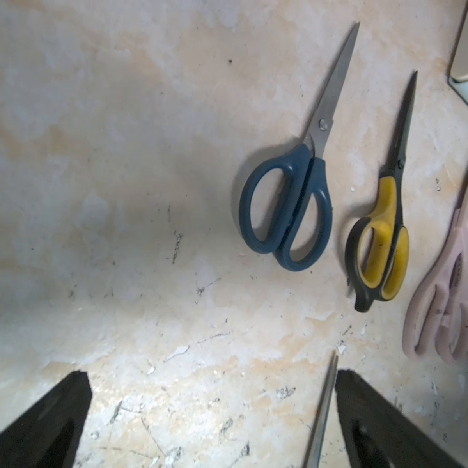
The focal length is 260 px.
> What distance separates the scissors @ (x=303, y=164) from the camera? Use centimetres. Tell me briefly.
Somewhere near 15.9 centimetres.
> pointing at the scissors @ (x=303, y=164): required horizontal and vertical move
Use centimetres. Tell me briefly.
The offset is 5.1 centimetres right and 5.2 centimetres up.
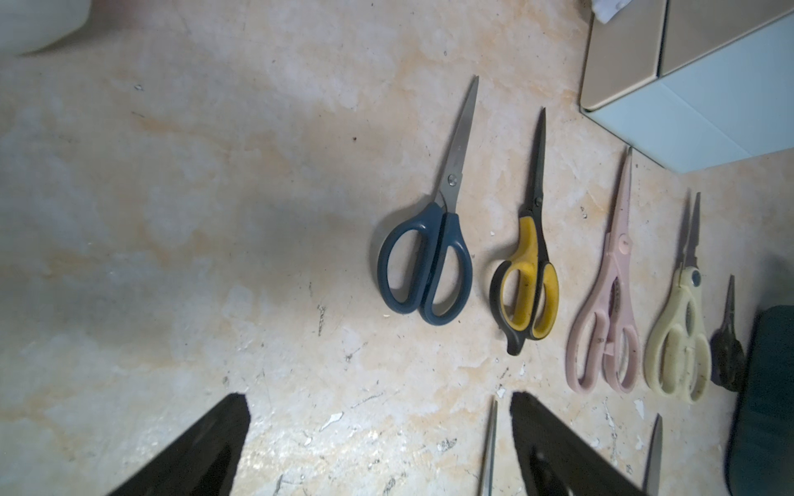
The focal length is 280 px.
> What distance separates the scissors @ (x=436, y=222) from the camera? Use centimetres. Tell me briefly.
Somewhere near 17.7 centimetres.
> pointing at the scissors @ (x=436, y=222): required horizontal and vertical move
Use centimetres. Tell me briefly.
The offset is 3.2 centimetres right and 2.2 centimetres up.
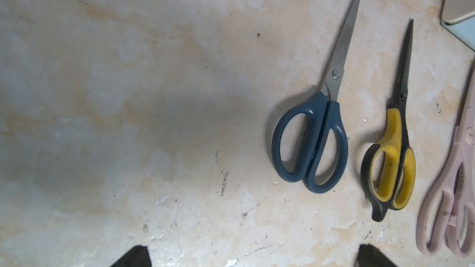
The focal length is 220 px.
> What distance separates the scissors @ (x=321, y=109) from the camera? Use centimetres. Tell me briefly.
Somewhere near 16.9 centimetres.
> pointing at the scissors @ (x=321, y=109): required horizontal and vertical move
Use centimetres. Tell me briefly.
The offset is 4.7 centimetres right and 2.6 centimetres up.
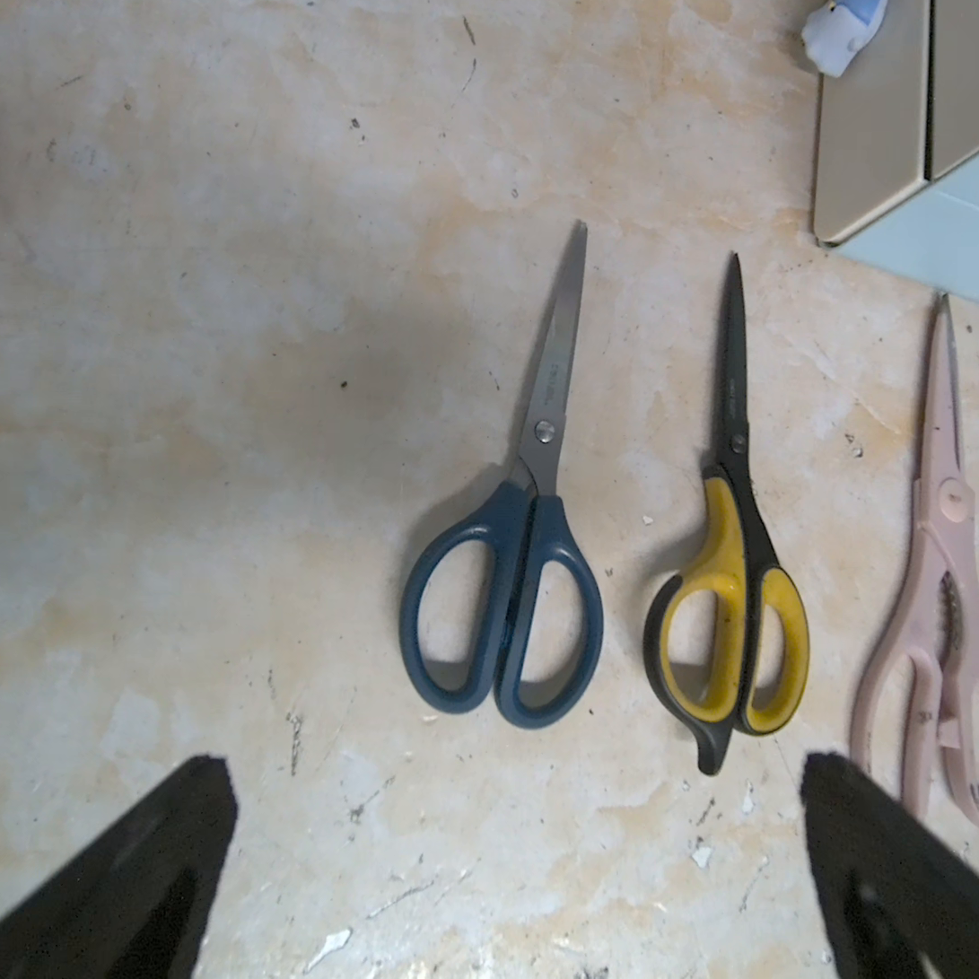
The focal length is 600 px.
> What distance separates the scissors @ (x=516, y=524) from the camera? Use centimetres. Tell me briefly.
Somewhere near 19.7 centimetres.
